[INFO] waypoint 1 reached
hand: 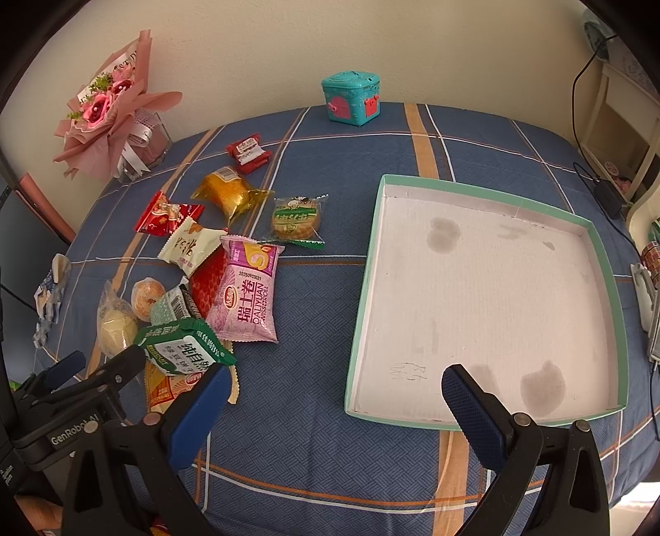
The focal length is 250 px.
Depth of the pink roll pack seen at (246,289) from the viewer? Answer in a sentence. I'd say 19.9 centimeters.
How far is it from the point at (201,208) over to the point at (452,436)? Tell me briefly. Around 39.1 centimeters, point to point.
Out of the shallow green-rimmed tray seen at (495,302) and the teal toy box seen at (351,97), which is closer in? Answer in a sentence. It looks like the shallow green-rimmed tray is nearer.
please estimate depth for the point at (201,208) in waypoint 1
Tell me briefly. 31.0 centimeters from the camera.
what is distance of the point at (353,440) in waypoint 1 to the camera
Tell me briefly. 16.7 centimeters or so.
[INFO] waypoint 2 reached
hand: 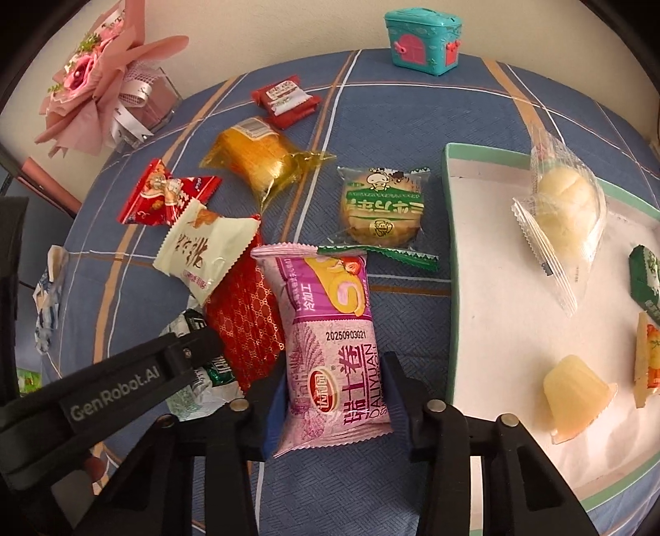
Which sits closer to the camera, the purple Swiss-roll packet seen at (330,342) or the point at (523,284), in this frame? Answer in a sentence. Pretty sure it's the purple Swiss-roll packet seen at (330,342).
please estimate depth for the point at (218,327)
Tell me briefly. Depth: 15.0 centimeters.
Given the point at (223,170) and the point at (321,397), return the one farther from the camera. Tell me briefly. Probably the point at (223,170).
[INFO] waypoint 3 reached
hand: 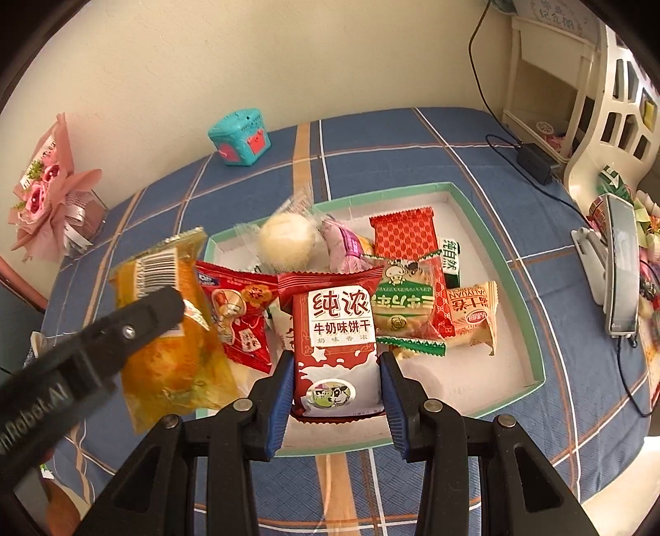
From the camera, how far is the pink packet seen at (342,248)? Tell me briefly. Somewhere near 20.5 centimeters.
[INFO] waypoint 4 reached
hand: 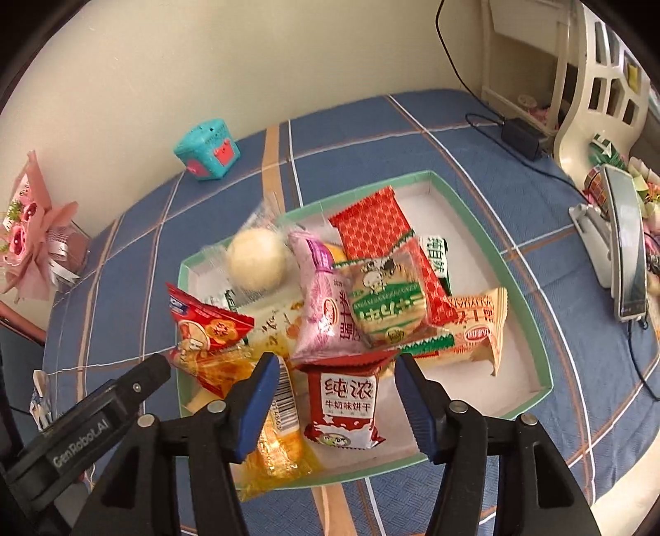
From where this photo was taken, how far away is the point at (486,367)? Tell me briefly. Estimated at 16.7 centimeters.
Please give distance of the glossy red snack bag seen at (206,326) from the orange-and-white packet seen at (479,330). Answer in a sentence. The distance is about 17.7 centimeters.
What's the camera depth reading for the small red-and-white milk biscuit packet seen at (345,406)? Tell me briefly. Around 14.1 centimeters.
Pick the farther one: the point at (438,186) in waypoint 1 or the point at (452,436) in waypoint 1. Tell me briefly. The point at (438,186) in waypoint 1.
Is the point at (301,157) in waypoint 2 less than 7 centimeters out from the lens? nope
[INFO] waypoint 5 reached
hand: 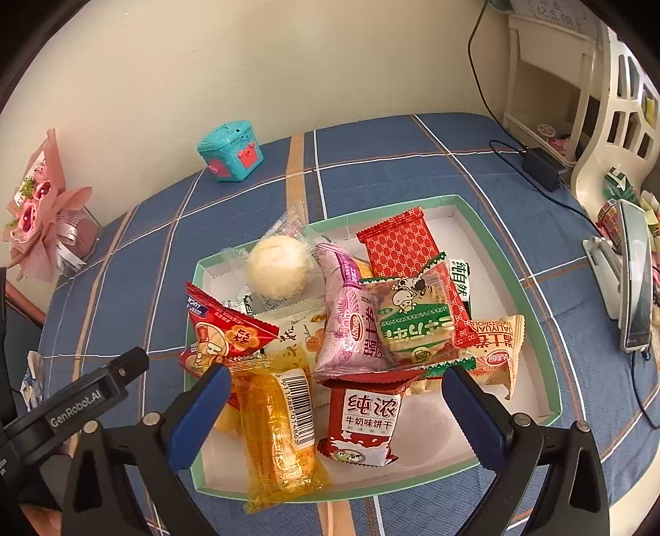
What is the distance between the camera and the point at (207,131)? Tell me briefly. About 40.5 centimeters.
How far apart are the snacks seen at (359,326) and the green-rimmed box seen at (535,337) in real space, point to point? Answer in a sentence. My estimate is 14.7 centimeters.
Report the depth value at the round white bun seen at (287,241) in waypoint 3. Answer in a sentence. That's 22.3 centimeters.
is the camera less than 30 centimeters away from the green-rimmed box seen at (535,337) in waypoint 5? yep
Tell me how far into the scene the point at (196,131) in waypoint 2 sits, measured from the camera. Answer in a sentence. That's 26.2 centimeters.
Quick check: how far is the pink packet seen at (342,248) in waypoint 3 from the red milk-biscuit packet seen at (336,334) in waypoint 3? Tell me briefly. Around 10.7 centimeters, point to point.
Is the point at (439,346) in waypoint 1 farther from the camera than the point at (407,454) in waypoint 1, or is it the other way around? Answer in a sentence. It would be the point at (439,346) in waypoint 1.
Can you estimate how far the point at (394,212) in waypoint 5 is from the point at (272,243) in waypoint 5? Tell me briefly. 12.5 centimeters
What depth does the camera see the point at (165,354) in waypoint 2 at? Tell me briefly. Roughly 9.5 centimeters.
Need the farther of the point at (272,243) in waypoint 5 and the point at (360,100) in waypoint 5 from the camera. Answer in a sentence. The point at (360,100) in waypoint 5 is the farther one.
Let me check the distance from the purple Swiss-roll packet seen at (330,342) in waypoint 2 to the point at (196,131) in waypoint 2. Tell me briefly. Around 34.7 centimeters.
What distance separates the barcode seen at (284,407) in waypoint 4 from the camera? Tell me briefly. Roughly 14.4 centimeters from the viewpoint.
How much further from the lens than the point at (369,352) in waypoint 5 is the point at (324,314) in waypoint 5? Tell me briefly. Close to 4.1 centimeters.
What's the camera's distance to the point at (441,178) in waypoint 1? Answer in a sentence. That's 27.6 centimeters.
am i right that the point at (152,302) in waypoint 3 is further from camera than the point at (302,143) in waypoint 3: nope
